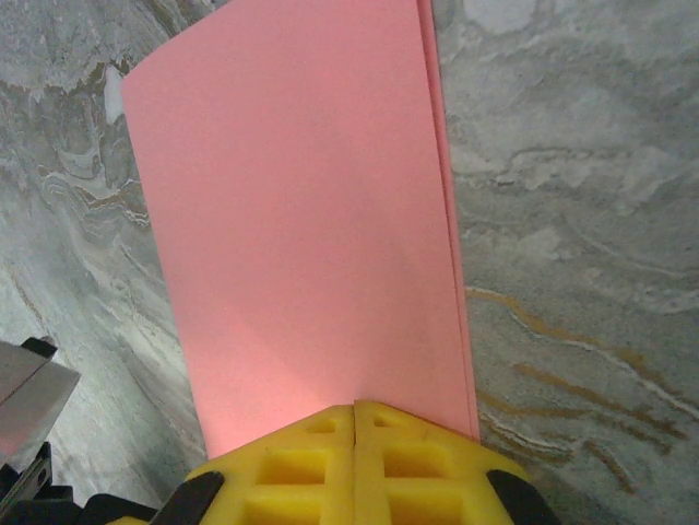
Query: Please identify which of the spot at pixel <84, 69> and the spot at pixel <608, 403> is nearest the camera. Tell me briefly.
Result: The spot at pixel <608, 403>.
Query: Check: the spot at pixel <357, 500> nearer than 40 millimetres to camera?
Result: No
Query: What's the depth of the spot at pixel <547, 195> in this frame? Answer in a sentence.
Result: I'd say 61 millimetres.
Query: What distance is the spot at pixel <402, 447> from the camera at? Answer in a sentence.
Result: I'd say 71 millimetres.
Query: At what distance from the camera does the spot at pixel <402, 403> appear? Answer in a sentence.
Result: I'd say 86 millimetres.
Query: Guess how far the spot at pixel <4, 260> is from the lens. Answer in a sentence.
Result: That's 292 millimetres.
Query: Give the 3D distance separating the spot at pixel <402, 403> and the spot at pixel <547, 195>. Answer in a sentence.
Result: The distance is about 49 millimetres.
Query: What is the direct line distance between the spot at pixel <608, 403> and the spot at pixel <357, 500>? Answer in a sentence.
Result: I get 39 millimetres.
